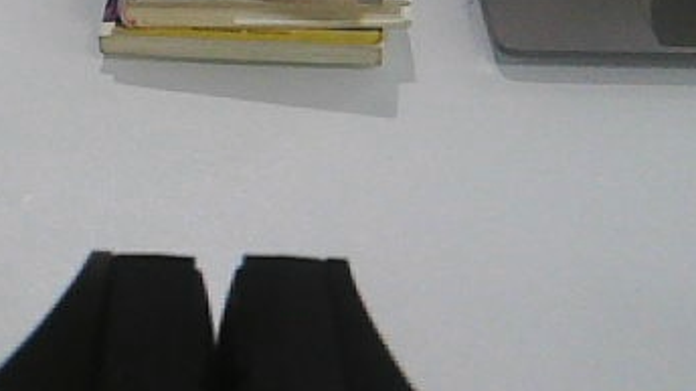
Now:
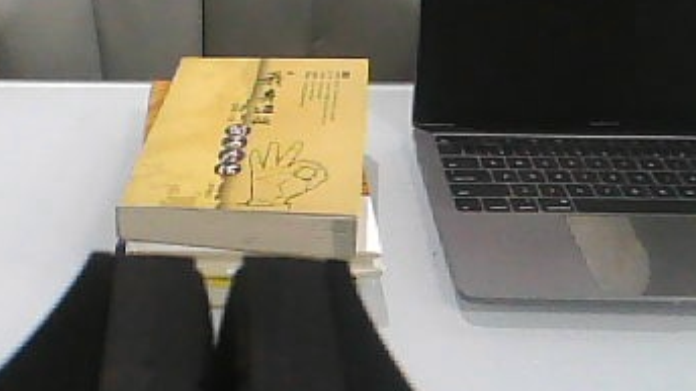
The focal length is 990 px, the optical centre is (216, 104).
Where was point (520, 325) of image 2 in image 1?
[565, 80]
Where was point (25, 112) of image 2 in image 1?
out of view
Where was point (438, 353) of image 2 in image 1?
[470, 111]
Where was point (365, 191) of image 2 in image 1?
out of view
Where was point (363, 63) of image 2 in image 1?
out of view
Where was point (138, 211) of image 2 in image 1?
out of view
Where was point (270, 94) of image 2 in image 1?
out of view
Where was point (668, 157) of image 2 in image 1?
out of view
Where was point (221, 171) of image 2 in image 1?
out of view
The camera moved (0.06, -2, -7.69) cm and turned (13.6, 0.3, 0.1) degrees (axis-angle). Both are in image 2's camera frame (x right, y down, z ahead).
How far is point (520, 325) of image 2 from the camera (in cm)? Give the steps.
Match in image 1: (565, 80)
Lens distortion: small
Corrected for the turn = (565, 80) rotated by (-13.6, -0.3, -0.1) degrees = (567, 317)
Disparity in x = 567 − 520 = 47 px
Pixels from centre = 567 − 216 = 351 px
Depth = (focal length × move right − pixels from centre × move ahead) ÷ disparity = (990 × 0.06 − 351 × (-7.69)) ÷ 47 = (59.4 − (-2699.19)) ÷ 47 = 2758.59 ÷ 47 = 58.7 cm
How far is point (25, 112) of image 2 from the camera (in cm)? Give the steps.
Match in image 1: out of view, so can't triangulate
Depth by eye ≈ 82.4 cm
